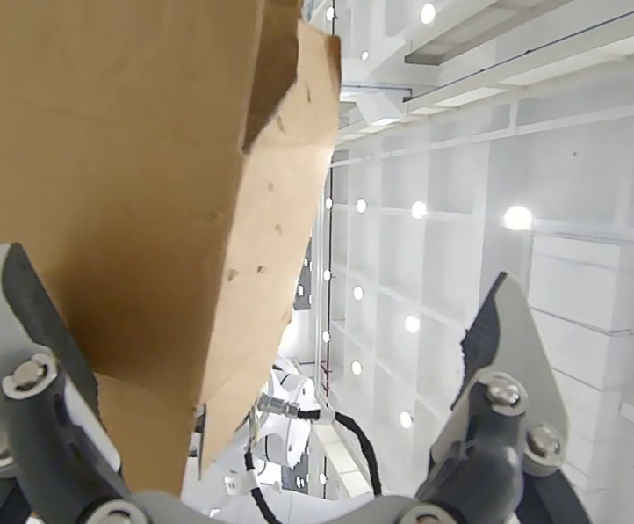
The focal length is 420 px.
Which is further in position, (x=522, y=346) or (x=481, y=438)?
(x=522, y=346)

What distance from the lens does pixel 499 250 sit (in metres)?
4.405

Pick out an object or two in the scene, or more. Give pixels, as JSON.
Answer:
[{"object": "carton", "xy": [110, 134]}]

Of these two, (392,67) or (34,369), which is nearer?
(34,369)

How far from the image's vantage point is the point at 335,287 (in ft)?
24.501

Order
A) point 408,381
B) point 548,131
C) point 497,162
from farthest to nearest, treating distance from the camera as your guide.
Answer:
point 408,381
point 497,162
point 548,131

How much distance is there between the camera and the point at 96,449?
2.78 inches

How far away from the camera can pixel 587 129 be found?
3571 mm

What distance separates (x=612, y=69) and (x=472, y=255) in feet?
6.784

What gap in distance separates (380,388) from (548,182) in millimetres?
3624

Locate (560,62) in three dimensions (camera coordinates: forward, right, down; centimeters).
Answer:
(320.6, 179.8, -146.9)

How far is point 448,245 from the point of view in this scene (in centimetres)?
497.9

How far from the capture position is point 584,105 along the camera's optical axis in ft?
11.652

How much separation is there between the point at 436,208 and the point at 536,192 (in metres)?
1.270

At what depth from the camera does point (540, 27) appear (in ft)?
12.249

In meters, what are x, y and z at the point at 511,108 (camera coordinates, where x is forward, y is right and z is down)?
(4.119, 1.835, -1.451)

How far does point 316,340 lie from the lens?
7.437 metres

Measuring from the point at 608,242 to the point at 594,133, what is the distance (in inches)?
34.60
